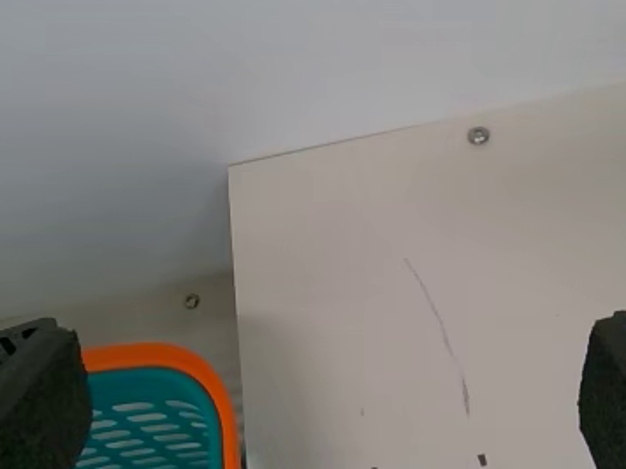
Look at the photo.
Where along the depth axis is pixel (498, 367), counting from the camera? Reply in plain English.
Somewhere near 379 mm.
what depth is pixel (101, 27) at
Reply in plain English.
Close to 387 mm.
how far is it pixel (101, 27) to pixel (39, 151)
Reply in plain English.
117 mm or so.
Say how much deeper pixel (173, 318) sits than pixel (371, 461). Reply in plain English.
Roughly 205 mm farther from the camera.
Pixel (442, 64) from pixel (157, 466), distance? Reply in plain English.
Close to 357 mm.
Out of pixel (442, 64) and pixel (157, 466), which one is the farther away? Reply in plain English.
The more distant is pixel (157, 466).
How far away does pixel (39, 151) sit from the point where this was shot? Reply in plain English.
467 mm or so.
